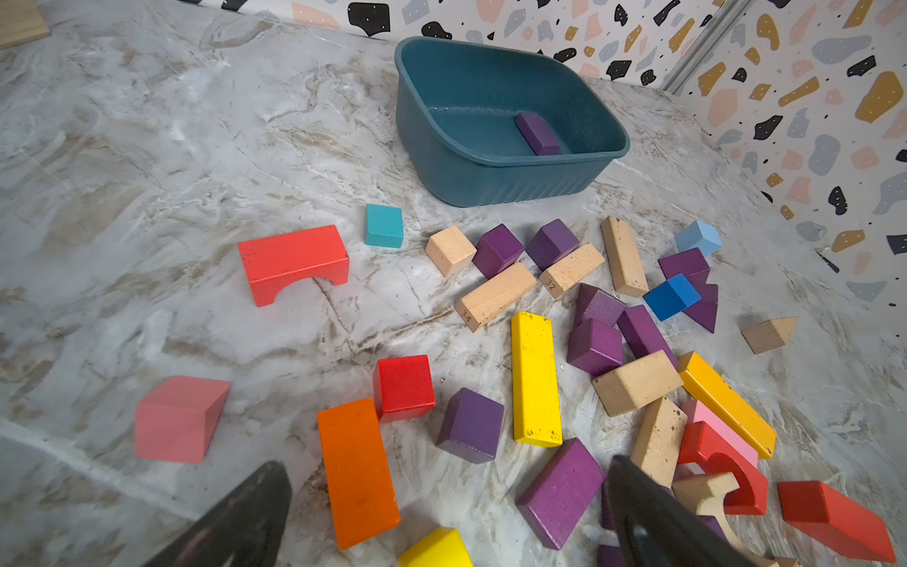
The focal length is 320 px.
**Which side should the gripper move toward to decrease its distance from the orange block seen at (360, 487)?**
left

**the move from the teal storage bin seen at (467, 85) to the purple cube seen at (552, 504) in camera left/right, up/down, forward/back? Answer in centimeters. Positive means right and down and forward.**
4.1, 33.7, -17.3

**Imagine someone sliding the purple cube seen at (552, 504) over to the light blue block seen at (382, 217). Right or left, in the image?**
left

